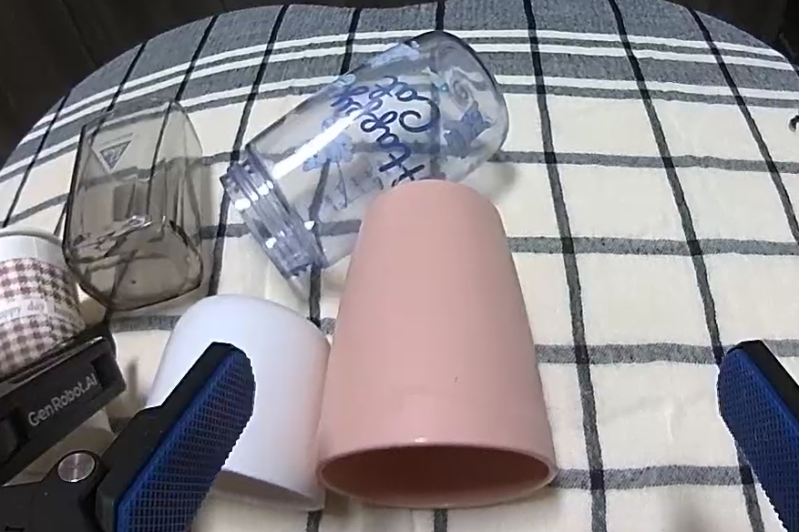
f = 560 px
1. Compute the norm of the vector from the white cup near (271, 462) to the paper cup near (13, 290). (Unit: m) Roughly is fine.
0.14 meters
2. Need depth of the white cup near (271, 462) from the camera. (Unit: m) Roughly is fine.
0.14 meters
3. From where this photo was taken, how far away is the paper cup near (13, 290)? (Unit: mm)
170 millimeters
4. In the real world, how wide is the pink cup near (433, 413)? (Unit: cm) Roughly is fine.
6 centimeters
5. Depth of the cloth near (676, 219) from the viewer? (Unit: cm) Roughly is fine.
26 centimeters
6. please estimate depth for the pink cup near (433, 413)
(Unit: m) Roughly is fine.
0.14 meters
